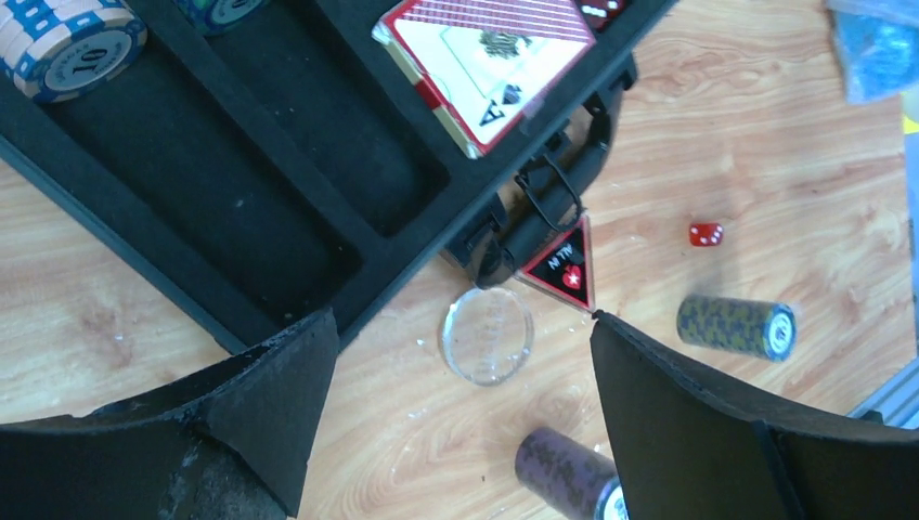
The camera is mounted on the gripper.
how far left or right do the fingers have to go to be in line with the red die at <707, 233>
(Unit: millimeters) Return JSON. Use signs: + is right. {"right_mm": 180}
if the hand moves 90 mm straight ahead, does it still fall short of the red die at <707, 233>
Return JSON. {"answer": true}
